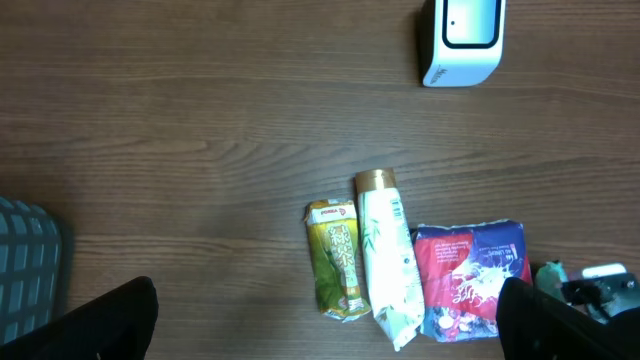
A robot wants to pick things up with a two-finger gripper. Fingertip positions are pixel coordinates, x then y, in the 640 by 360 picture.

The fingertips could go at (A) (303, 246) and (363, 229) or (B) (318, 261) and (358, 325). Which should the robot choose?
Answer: A

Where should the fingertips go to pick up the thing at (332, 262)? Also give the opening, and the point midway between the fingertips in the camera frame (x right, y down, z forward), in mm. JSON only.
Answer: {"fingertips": [[306, 289], [369, 250]], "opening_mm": 86, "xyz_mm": [20, 104, 382]}

